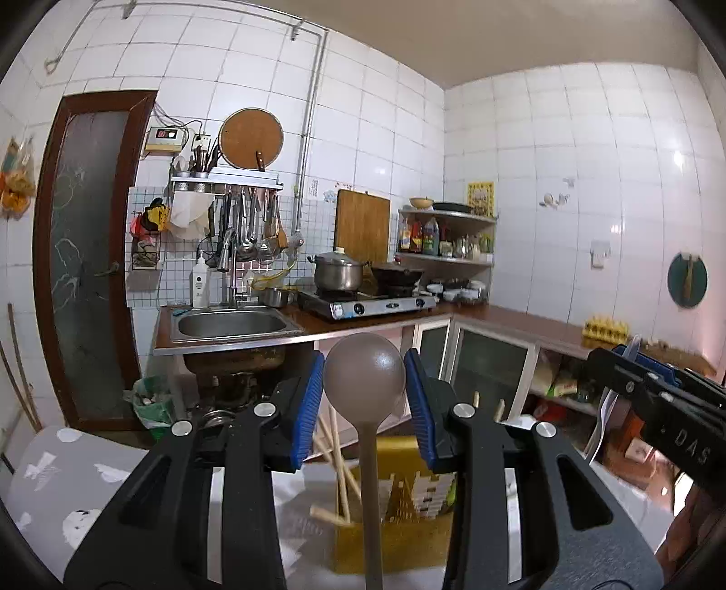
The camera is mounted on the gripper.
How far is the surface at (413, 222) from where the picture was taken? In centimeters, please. 203 cm.
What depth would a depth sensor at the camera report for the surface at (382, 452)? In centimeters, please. 25 cm.
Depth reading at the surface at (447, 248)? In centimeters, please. 195 cm.
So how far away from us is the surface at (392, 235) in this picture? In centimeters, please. 200 cm.
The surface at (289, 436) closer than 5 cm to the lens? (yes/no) No.
